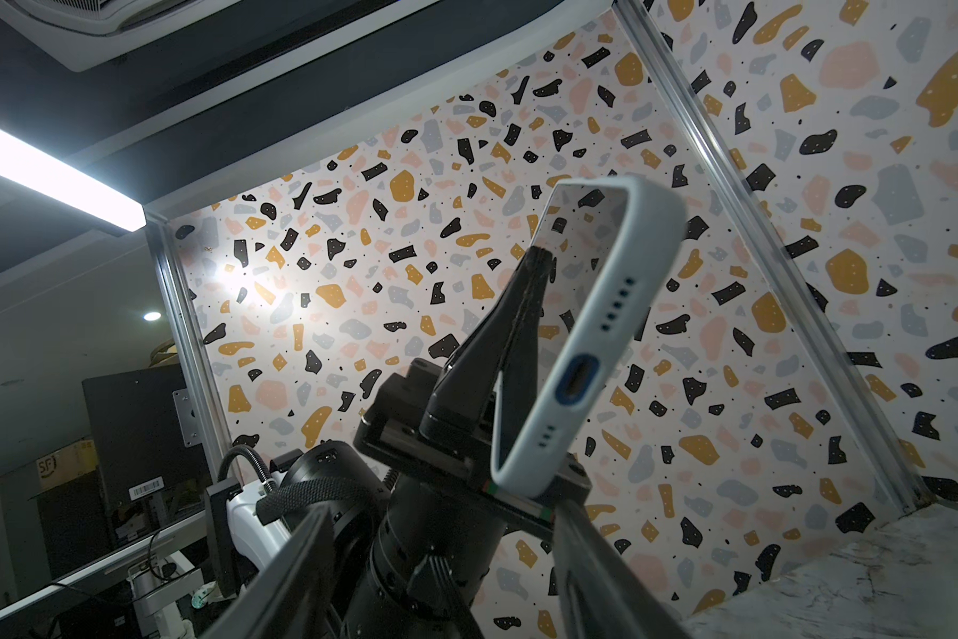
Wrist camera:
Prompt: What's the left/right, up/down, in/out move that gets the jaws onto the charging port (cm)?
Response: 2.7cm to the right, 4.9cm up and 0.4cm back to get there.

